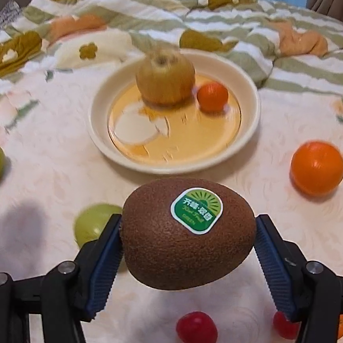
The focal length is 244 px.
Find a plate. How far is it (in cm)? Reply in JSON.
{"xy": [248, 121], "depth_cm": 26.1}
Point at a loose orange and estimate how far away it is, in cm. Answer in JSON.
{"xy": [318, 169], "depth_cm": 21.0}
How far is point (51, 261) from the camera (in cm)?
19.9
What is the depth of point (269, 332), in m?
0.161
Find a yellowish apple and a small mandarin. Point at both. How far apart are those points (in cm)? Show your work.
Yellowish apple: at (166, 80), depth ≈ 26.2 cm
Small mandarin: at (213, 96), depth ≈ 27.3 cm
Offset across the image ≈ 5.6 cm
Depth offset = 27.3 − 26.2 = 1.1 cm
Distance = √(offset across the image² + depth offset²) = √(5.6² + 1.1²) = 5.7 cm
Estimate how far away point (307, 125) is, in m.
0.286
